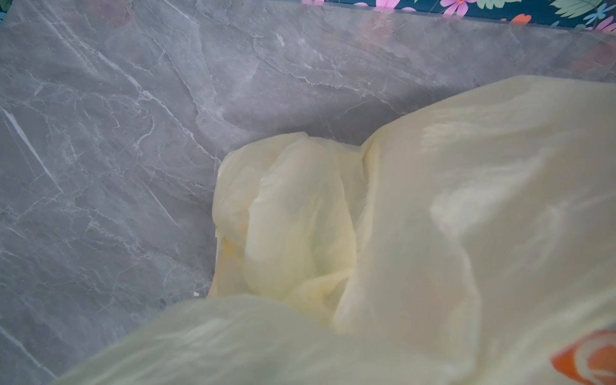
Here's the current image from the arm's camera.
Q1. What distance is pixel (102, 279) from the camera at?
A1. I'd say 8.1 in.

Q2. Determine whether pixel (132, 125) or pixel (151, 250) is closer to the camera.
A2. The closer one is pixel (151, 250).

Q3. Along the viewing direction, how far away is pixel (194, 212)?
A3. About 9.1 in.

Q4. I'd like to know which is nearer the camera: pixel (291, 58) or pixel (141, 312).
A4. The closer one is pixel (141, 312).

